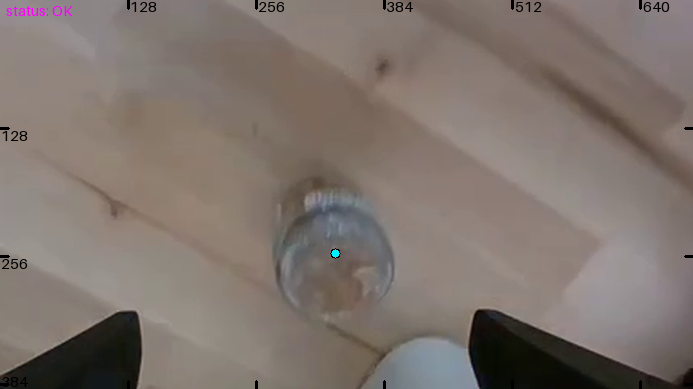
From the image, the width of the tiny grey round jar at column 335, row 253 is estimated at 3.9 centimeters.
